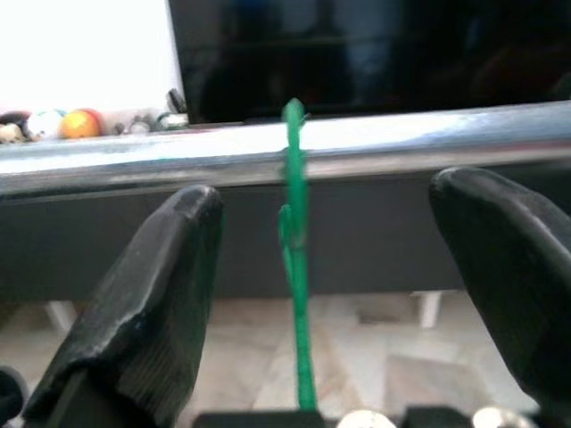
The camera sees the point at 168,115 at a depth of 110.0 cm.
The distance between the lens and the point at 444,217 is 9.5 cm.
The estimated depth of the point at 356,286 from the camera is 87.0 cm.
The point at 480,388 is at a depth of 88.5 cm.
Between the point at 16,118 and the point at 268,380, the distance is 108.0 cm.
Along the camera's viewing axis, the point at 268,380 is 94.4 cm out.
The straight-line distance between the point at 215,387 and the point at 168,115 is 79.4 cm.
